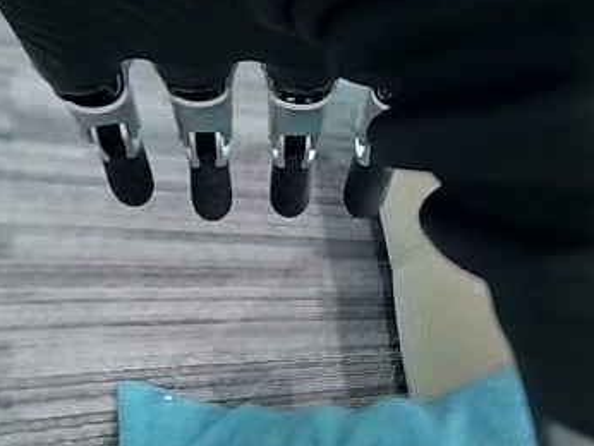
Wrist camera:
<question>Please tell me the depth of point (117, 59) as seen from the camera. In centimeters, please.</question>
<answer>I'd say 11.0 centimeters.</answer>
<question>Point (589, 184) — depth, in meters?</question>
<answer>Maybe 0.054 meters.</answer>
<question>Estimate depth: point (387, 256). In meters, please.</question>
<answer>Close to 0.635 meters.</answer>
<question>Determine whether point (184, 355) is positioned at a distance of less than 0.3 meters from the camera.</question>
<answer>No.</answer>
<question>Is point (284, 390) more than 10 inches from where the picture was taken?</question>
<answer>Yes.</answer>
